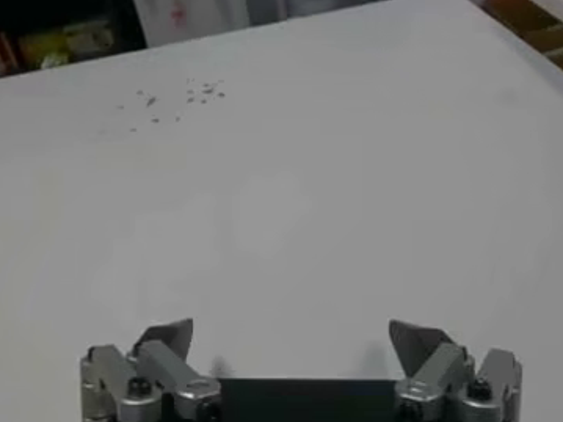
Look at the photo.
Tell me which of the surface at [157, 90] and the surface at [475, 88] sits nearer to the lens.
Options: the surface at [475, 88] | the surface at [157, 90]
-> the surface at [475, 88]
Find the depth of the surface at [192, 36].
Options: 57.4 inches | 33.2 inches | 19.2 inches | 11.1 inches
-> 57.4 inches
Identify whichever of the surface at [364, 265] and the surface at [560, 317] lies farther from the camera.
Options: the surface at [560, 317] | the surface at [364, 265]
-> the surface at [364, 265]
From this vantage point, how far off is the surface at [366, 300]?
Options: 46.2 inches | 21.5 inches | 10.0 inches
-> 10.0 inches
What distance separates the surface at [402, 317] from the camera?
Options: 9.5 inches | 6.3 inches
-> 9.5 inches
How far is the surface at [475, 88] located from the surface at [192, 36]?
Options: 47.4 inches | 31.1 inches
-> 47.4 inches
